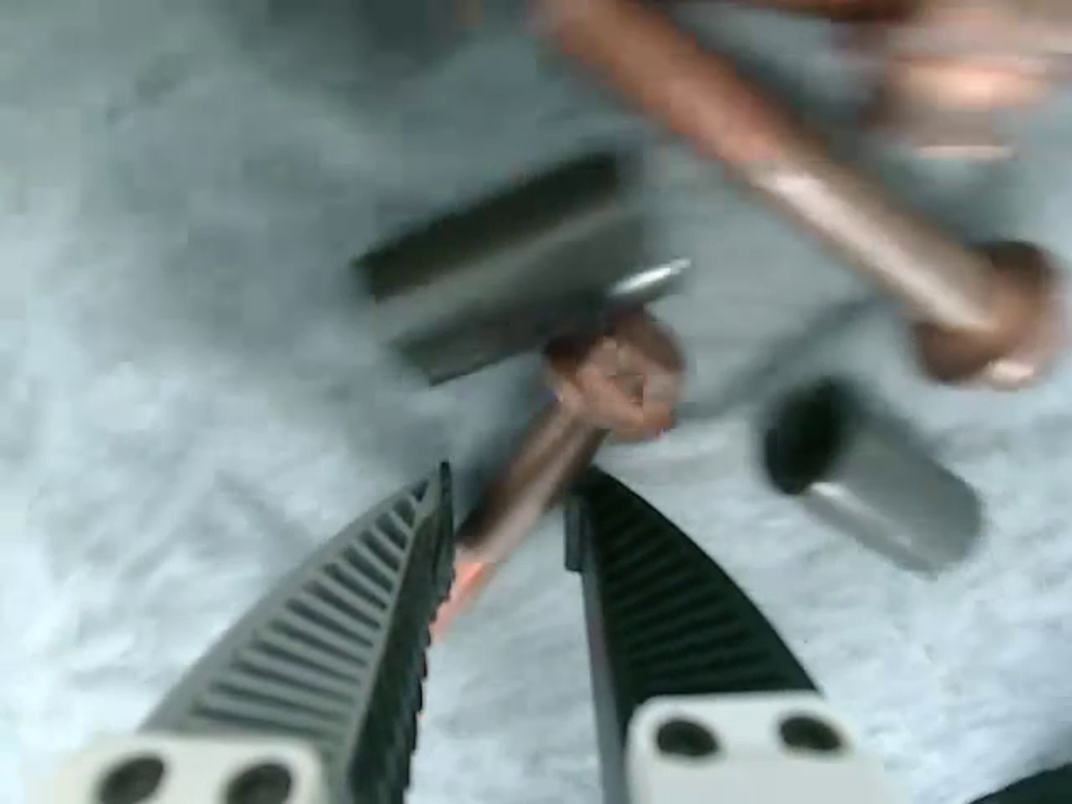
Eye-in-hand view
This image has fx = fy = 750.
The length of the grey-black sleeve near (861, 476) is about 4.3 cm.
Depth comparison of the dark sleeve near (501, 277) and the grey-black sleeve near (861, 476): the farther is the grey-black sleeve.
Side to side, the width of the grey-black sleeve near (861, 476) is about 2.0 cm.
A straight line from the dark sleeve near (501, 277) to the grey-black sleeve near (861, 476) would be 6.7 cm long.
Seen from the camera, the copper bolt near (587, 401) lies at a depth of 11.3 cm.
